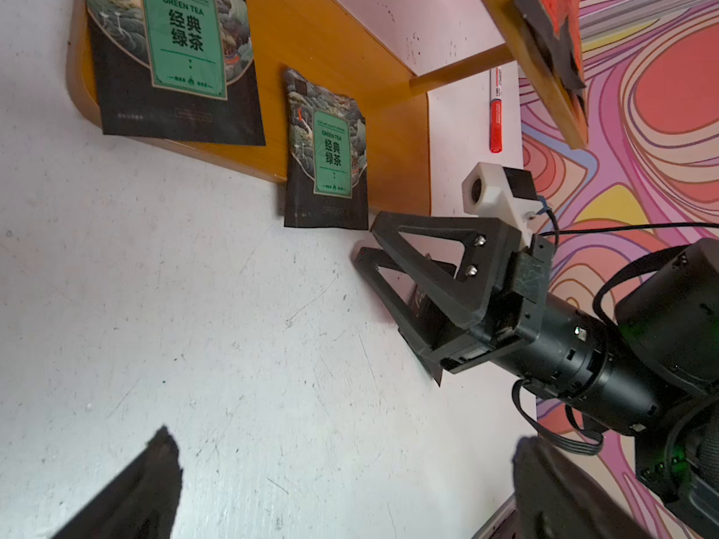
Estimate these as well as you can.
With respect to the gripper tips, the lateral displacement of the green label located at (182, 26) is 8 centimeters left.
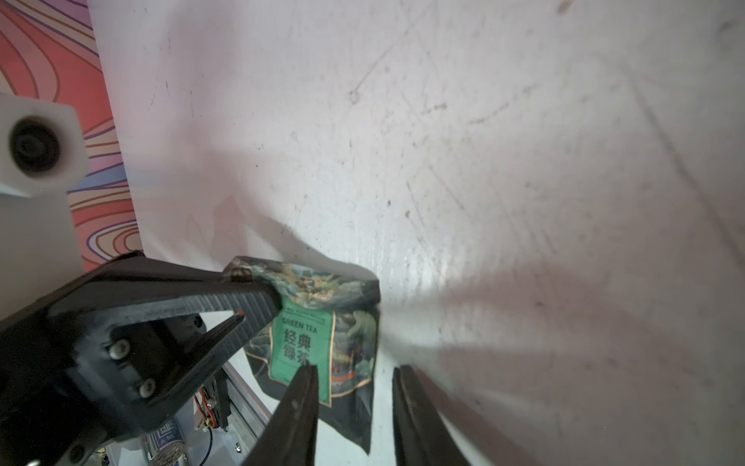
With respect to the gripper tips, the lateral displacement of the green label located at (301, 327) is 3 centimeters left.
